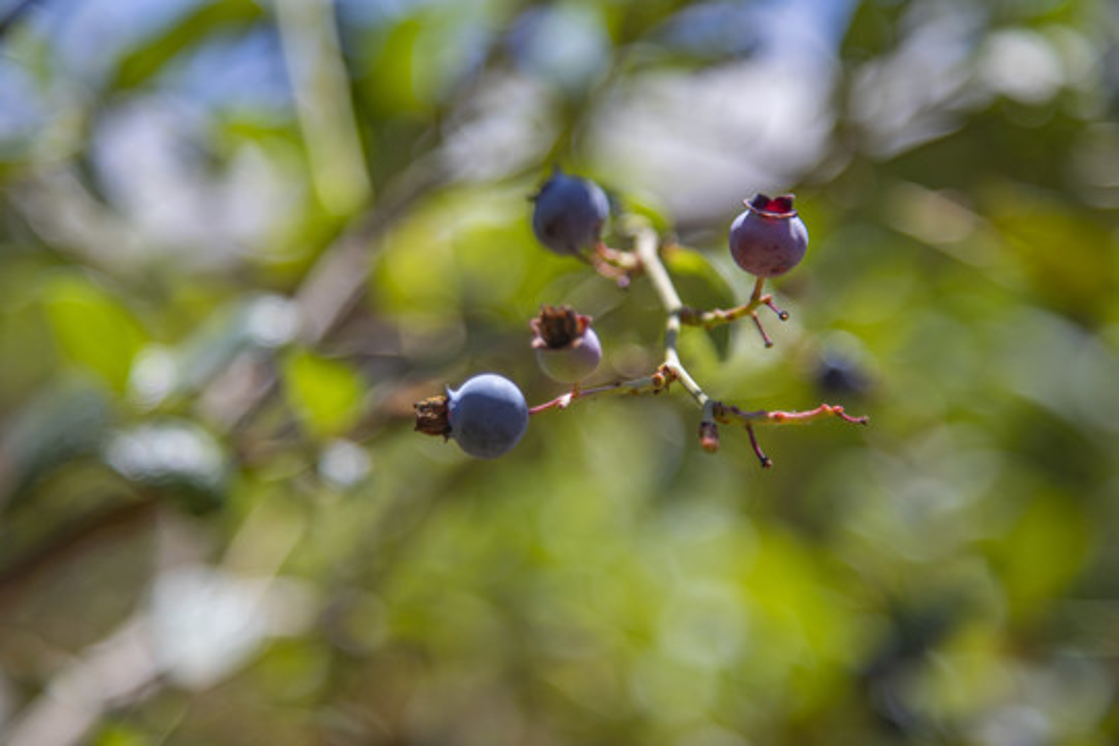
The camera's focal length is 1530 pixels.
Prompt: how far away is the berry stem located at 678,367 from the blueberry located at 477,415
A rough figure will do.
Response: 1 inch

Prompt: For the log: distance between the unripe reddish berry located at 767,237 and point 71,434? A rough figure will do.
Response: 4 inches

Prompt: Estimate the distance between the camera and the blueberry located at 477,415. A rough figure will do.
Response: 7 inches

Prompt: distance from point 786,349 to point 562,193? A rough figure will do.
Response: 3 inches

